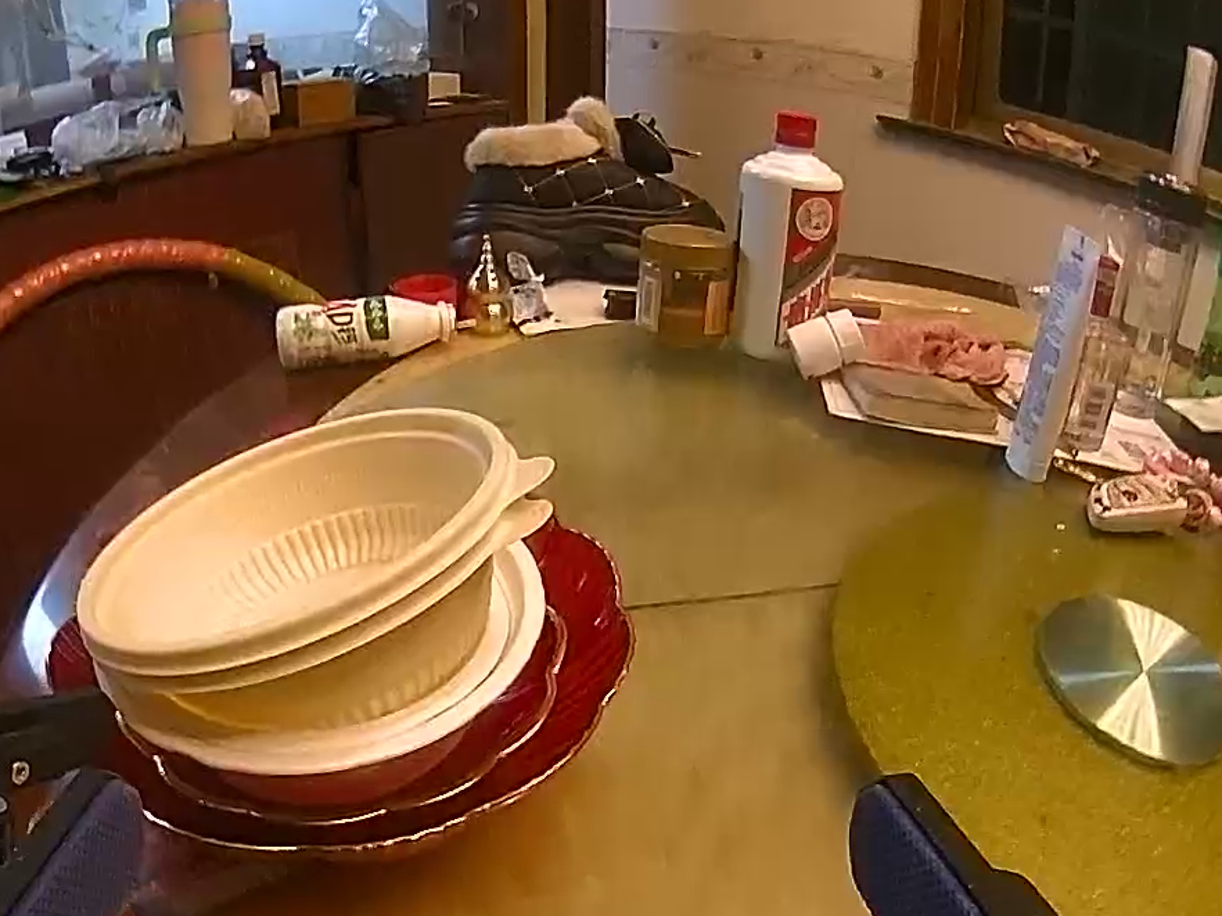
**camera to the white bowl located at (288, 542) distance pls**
around 319 mm

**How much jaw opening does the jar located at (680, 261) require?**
around 69 mm

